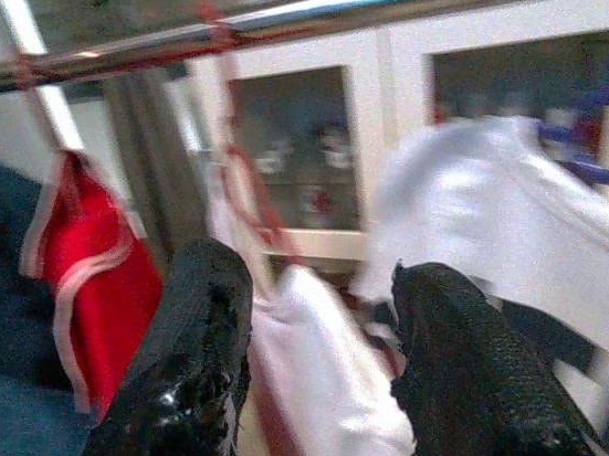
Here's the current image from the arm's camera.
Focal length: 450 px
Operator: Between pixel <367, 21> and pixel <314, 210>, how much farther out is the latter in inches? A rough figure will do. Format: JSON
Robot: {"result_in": 32}
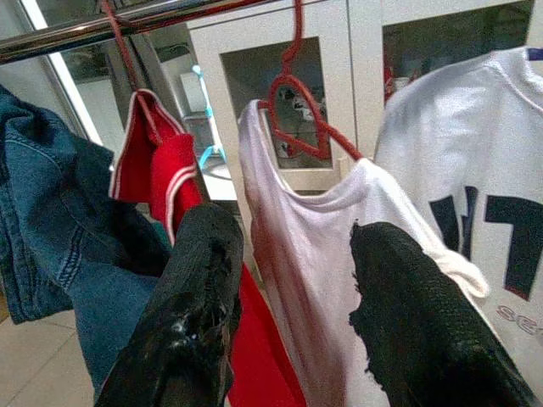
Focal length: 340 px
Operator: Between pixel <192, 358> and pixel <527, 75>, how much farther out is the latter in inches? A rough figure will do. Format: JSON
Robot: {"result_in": 8}
